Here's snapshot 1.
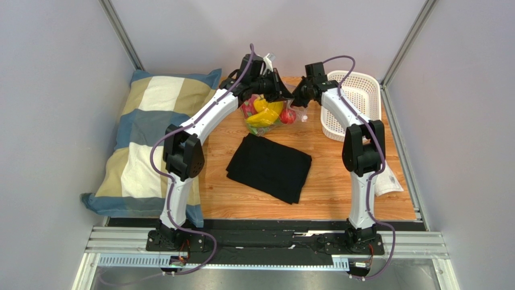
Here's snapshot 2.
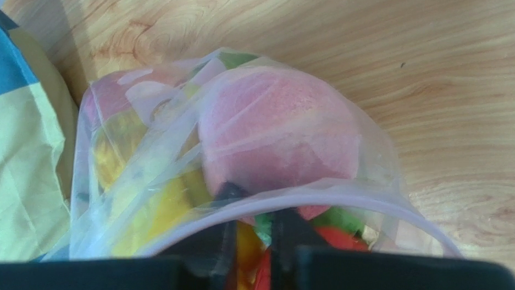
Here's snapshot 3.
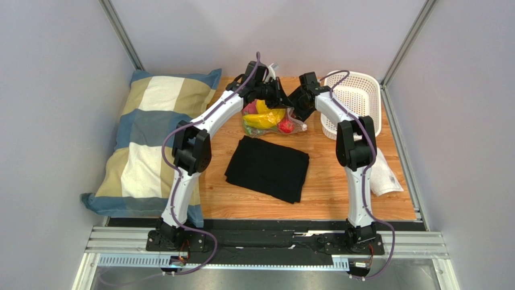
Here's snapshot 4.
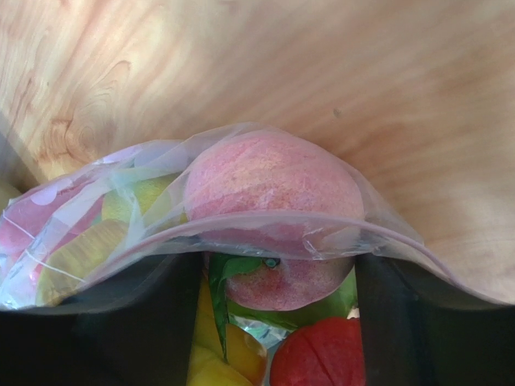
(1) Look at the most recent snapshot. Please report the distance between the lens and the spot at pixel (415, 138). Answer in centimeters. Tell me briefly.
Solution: Somewhere near 13.9 cm.
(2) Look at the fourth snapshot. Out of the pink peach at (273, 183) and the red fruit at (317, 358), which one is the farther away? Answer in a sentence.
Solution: That would be the red fruit.
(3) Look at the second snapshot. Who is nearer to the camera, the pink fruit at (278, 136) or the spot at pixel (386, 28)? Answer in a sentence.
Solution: The pink fruit at (278, 136) is the nearer one.
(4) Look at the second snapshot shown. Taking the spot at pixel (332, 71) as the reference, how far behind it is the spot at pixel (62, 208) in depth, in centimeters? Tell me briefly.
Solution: 18.4 cm more distance.
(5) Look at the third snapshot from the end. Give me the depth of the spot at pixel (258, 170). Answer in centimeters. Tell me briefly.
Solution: Roughly 13.2 cm from the viewpoint.
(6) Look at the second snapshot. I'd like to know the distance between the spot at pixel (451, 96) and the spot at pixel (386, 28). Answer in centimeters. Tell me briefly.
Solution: About 5.3 cm, straight-line.
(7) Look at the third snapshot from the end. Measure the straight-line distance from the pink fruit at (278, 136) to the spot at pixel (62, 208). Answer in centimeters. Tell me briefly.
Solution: Estimated: 38.2 cm.
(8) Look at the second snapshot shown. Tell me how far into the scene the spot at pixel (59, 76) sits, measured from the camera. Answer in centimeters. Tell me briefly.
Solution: 42.5 cm from the camera.
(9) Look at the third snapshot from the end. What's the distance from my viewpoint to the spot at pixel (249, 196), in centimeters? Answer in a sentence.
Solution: I'd say 12.8 cm.
